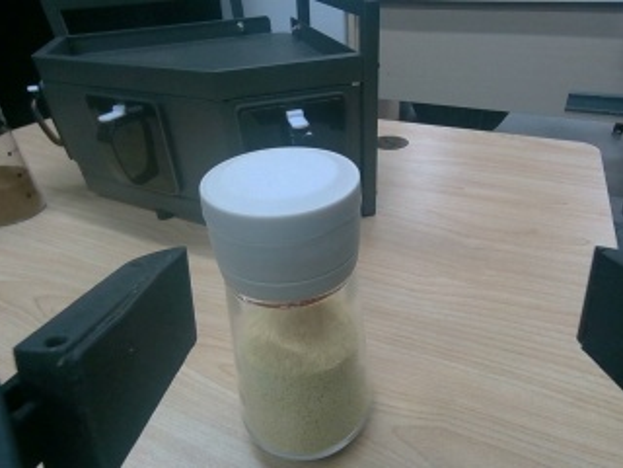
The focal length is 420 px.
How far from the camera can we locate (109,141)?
0.40m

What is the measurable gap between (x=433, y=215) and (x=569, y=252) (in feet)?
0.45

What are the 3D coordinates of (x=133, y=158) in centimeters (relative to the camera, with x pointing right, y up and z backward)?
(-17.6, 7.5, -43.8)

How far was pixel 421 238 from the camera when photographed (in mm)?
414

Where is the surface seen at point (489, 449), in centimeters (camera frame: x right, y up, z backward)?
(10.0, -12.1, -22.9)

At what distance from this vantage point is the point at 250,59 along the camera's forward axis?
456 mm

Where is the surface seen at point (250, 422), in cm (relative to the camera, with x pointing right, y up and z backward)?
(-3.3, -10.3, -23.5)

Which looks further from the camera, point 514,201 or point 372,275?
point 514,201

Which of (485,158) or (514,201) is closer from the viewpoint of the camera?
(514,201)

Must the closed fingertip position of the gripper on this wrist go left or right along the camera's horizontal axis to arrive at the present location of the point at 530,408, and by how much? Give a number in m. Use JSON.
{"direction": "right", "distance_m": 0.115}

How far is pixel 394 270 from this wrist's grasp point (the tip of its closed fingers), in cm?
27.0

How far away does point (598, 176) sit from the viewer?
50.6 cm

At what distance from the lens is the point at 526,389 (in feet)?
0.85

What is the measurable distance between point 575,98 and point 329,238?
1665mm

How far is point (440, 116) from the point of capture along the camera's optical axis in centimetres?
194.4

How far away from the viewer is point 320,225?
0.517 ft

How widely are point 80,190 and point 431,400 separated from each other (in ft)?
1.65

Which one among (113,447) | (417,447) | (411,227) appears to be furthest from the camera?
(411,227)

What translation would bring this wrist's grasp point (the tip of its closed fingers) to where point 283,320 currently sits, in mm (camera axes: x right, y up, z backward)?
(-31, -31, -74)

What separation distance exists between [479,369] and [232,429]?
163 mm

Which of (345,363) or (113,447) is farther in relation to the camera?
(345,363)

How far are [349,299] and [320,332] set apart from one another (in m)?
0.02

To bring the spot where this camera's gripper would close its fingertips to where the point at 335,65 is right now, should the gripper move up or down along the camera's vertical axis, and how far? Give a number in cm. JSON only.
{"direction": "up", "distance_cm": 14.5}

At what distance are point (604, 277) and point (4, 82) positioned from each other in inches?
47.20

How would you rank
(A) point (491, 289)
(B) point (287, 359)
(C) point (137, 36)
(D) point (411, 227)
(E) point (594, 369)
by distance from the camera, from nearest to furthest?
(B) point (287, 359) → (E) point (594, 369) → (A) point (491, 289) → (D) point (411, 227) → (C) point (137, 36)

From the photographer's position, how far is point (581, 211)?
437 mm

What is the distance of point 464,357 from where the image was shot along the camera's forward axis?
28.5 centimetres
